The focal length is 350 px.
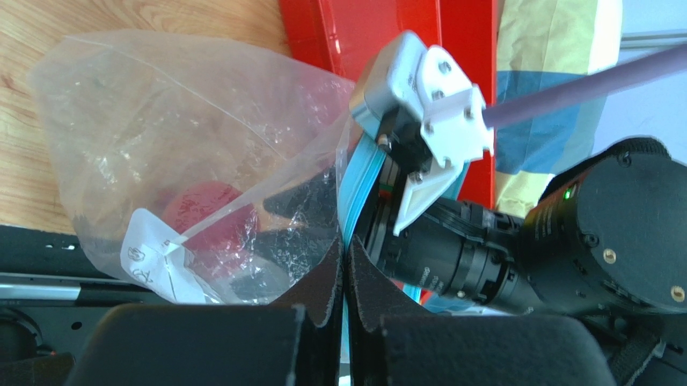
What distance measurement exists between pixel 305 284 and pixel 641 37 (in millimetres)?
1085

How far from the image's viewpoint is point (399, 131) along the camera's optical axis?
0.13m

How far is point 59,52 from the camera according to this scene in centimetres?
22.1

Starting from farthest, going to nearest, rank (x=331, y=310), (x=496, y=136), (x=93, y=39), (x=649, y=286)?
1. (x=496, y=136)
2. (x=93, y=39)
3. (x=649, y=286)
4. (x=331, y=310)

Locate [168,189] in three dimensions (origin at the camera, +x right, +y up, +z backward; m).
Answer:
(-0.137, 0.005, -0.264)

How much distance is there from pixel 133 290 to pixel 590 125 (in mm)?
682

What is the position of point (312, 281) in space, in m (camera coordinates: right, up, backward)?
(-0.010, -0.023, -0.094)

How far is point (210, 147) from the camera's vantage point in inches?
10.95

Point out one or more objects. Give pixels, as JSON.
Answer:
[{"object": "red fake food", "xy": [211, 217]}, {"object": "small white label", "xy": [153, 261]}, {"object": "light blue zip strip", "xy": [355, 181]}]

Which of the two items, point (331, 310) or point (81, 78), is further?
point (81, 78)

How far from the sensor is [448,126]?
0.410 ft

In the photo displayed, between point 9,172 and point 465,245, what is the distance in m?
0.28

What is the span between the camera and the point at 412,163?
14.3 centimetres

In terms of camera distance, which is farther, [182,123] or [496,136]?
[496,136]

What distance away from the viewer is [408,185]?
15.9 cm

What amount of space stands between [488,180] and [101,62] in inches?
20.20

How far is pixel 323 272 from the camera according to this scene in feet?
0.33

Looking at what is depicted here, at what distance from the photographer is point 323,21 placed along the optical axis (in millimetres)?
268
